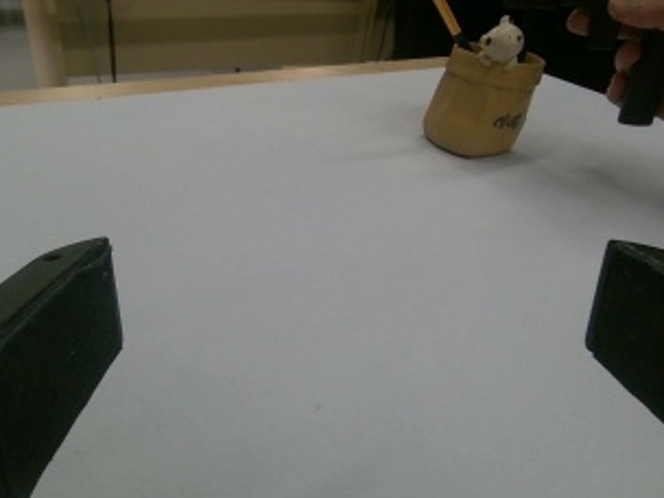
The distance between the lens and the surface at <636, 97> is 36.6 cm.
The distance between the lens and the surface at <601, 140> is 48.8 cm.
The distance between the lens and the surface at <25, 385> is 6.1 cm.
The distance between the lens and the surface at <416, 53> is 160.1 cm.
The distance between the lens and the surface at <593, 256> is 30.4 cm.
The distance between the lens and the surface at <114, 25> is 141.2 cm.
